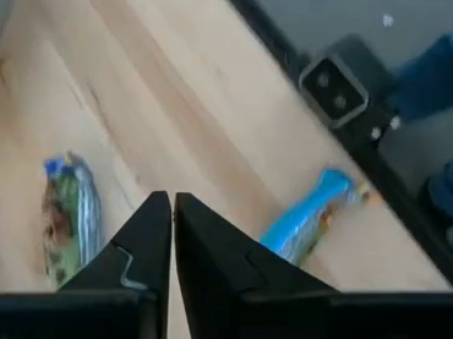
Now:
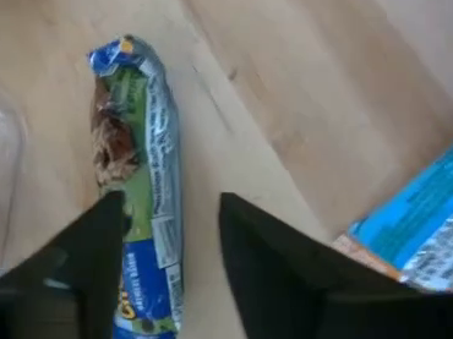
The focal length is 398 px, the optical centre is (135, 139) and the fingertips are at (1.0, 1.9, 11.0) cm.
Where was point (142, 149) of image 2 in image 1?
[75, 226]
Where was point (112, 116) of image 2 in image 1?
[56, 205]
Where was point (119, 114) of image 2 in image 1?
[61, 203]
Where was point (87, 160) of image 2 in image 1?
[38, 234]
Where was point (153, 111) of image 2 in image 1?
[83, 202]
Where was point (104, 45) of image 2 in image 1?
[54, 158]
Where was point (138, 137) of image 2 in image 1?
[73, 219]
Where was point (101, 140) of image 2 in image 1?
[48, 219]
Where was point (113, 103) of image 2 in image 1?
[57, 196]
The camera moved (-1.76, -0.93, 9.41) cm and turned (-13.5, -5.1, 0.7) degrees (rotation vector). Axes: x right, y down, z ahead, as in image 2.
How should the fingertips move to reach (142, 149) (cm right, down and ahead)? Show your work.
In image 1: (75, 226)
Lens distortion: small
With the camera's turn undone = (75, 226) rotated by (13.5, 5.1, -0.7) degrees = (112, 131)
Shift in x = 112 − 142 = -30 px
Pixels from centre = 112 − 135 = -23 px
Depth = (focal length × move right − pixels from centre × move ahead) / shift = (398 × (-1.76) − (-23) × 9.41) / (-30) = (-700.48 − (-216.43)) / (-30) = -484.05 / (-30) = 16.1 cm
Right of the camera = (x − centre x) × depth / focal length = (142 − 135) × 16.1 / 398 = 0.3 cm
Down from the camera = (y − centre y) × depth / focal length = (149 − 139) × 16.1 / 398 = 0.4 cm
Offset = (right, down, depth) − fingertips = (0.3, 0.4, 16.1) − (1.0, 1.9, 11.0) = (-0.7, -1.5, 5.1) cm
Between the fingers? no
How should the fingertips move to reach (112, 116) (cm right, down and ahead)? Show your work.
In image 1: (56, 205)
Lens distortion: small
With the camera's turn undone = (56, 205) rotated by (13.5, 5.1, -0.7) degrees = (93, 111)
Shift in x = 93 − 112 = -19 px
Pixels from centre = 93 − 135 = -42 px
Depth = (focal length × move right − pixels from centre × move ahead) / shift = (398 × (-1.76) − (-42) × 9.41) / (-19) = (-700.48 − (-395.22)) / (-19) = -305.26 / (-19) = 16.1 cm
Right of the camera = (x − centre x) × depth / focal length = (112 − 135) × 16.1 / 398 = -0.9 cm
Down from the camera = (y − centre y) × depth / focal length = (116 − 139) × 16.1 / 398 = -0.9 cm
Offset = (right, down, depth) − fingertips = (-0.9, -0.9, 16.1) − (1.0, 1.9, 11.0) = (-1.9, -2.8, 5.1) cm
Between the fingers? no
